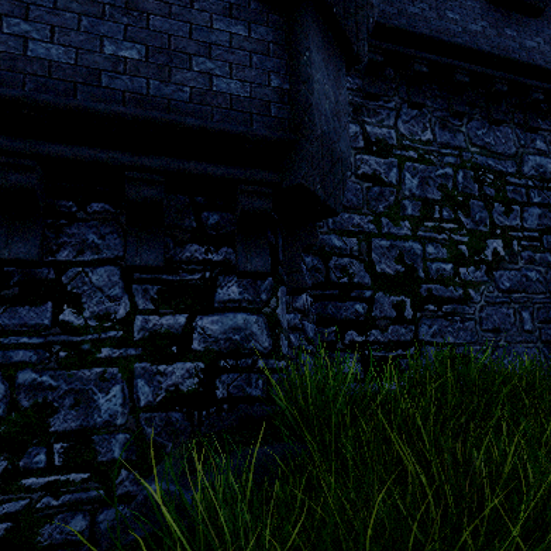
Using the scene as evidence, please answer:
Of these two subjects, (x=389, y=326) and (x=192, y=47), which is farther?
(x=389, y=326)

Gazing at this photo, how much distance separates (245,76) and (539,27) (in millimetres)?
9144

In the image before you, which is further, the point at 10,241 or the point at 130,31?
the point at 130,31

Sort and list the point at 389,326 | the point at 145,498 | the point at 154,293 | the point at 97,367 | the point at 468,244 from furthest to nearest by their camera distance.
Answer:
the point at 468,244 → the point at 389,326 → the point at 154,293 → the point at 97,367 → the point at 145,498

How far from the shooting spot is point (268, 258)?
15.4ft

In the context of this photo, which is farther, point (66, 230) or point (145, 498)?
point (66, 230)

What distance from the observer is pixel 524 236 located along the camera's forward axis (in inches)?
364

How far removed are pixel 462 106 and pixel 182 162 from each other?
7441 millimetres

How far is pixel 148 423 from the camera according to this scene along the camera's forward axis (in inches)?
164

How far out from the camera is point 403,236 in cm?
858

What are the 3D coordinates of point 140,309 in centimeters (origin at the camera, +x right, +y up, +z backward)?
(-124, -34, -445)

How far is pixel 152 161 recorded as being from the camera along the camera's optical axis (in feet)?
14.6

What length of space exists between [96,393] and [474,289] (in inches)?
281

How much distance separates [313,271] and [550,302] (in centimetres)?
531

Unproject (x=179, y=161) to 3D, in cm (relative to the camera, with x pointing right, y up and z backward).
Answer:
(-85, 102, -452)

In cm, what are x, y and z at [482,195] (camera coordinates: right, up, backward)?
(440, 169, -929)

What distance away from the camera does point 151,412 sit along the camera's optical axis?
420 cm

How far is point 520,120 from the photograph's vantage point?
10126 mm

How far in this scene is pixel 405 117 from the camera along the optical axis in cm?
937

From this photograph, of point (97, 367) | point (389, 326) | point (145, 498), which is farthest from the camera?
point (389, 326)

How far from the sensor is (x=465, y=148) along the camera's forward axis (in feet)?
31.2

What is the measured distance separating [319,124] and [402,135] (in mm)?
5147

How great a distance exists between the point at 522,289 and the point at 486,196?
2112mm
